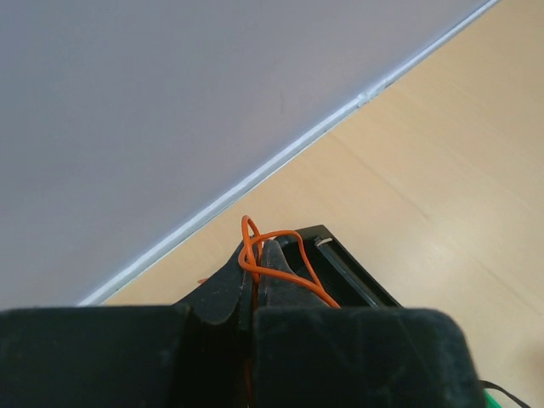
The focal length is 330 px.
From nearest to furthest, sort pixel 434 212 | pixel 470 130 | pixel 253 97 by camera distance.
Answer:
pixel 253 97, pixel 434 212, pixel 470 130

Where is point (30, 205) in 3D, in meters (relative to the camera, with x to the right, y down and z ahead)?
(-0.146, -0.002, 0.197)

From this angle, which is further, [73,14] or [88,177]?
[88,177]

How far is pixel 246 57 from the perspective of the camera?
0.738 ft

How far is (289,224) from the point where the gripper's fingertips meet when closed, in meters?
0.164

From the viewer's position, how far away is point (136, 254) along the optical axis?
306 millimetres

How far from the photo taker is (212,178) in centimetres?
29.9

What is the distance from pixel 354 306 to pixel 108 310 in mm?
236

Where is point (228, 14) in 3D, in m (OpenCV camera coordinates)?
(-0.027, -0.113, 0.191)

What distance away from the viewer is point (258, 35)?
21.7cm

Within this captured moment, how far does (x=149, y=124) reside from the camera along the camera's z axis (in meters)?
0.212

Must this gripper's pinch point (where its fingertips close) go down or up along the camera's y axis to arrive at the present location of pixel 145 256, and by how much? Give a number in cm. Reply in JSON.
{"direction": "down", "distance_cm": 2.8}

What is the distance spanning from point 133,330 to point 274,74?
0.824 ft

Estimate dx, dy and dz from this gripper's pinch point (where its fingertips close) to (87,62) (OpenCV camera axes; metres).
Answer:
(-0.085, -0.088, 0.011)

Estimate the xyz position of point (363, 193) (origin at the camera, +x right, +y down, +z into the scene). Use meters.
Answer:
(0.085, -0.015, 0.320)

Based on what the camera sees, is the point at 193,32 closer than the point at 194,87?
Yes

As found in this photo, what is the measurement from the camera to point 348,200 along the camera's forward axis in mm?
318

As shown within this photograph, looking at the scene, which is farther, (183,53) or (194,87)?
(194,87)

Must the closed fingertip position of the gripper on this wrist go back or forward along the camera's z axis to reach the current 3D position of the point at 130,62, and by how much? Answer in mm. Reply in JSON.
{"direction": "forward", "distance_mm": 25}

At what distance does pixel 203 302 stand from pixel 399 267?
24.5 cm

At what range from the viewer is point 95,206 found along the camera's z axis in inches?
9.16

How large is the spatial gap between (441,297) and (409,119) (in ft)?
0.608

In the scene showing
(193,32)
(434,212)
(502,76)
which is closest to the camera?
(193,32)

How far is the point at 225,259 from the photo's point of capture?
0.303 m

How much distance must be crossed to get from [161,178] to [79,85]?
0.328 feet

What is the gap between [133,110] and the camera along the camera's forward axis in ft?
0.647

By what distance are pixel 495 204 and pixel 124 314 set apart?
1.145 feet
